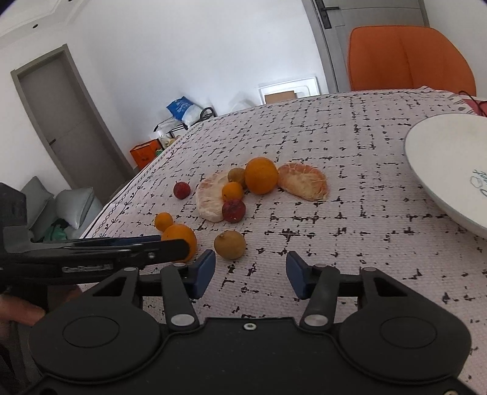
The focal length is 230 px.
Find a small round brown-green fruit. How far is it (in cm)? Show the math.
Position in the image: (230, 244)
Endpoints: (214, 241), (245, 248)
Span in pixels = sqrt((245 - 214)^2 + (248 - 241)^2) = 32 px
True span: about 2.8 cm
Distance from the camera = focal length * true span / span in pixels = 230 * 2.8 / 32 = 20.1 cm
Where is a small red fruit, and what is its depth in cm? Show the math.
Position in the image: (234, 209)
Endpoints: (222, 211), (245, 211)
Span in pixels = 245 - 222 = 23 px
True span: about 2.4 cm
Distance from the camera = focal length * true span / span in pixels = 230 * 2.4 / 23 = 24.0 cm
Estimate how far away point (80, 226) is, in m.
1.31
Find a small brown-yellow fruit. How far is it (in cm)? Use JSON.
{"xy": [236, 174], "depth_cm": 27.2}
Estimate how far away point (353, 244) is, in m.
0.17
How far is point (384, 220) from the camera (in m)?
0.17
